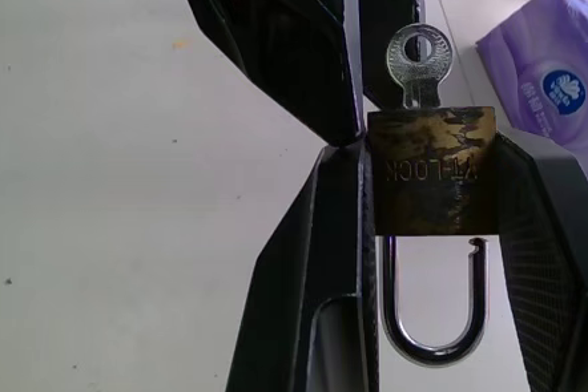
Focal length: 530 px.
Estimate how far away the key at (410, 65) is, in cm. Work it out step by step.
Physical span ≈ 1.2 cm
Edge pixels: (387, 65), (451, 65)
Apparent span = 451 - 387 = 64 px
Depth = focal length * physical span / apparent span = 530 * 1.2 / 64 = 9.9 cm
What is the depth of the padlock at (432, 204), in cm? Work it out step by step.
Physical span ≈ 6.4 cm
Edge pixels: (429, 27), (435, 365)
Apparent span = sqrt((435 - 429)^2 + (365 - 27)^2) = 338 px
Depth = focal length * physical span / apparent span = 530 * 6.4 / 338 = 10.0 cm
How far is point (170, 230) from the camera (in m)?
0.19
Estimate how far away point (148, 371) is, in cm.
16.4
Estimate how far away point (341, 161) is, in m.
0.08
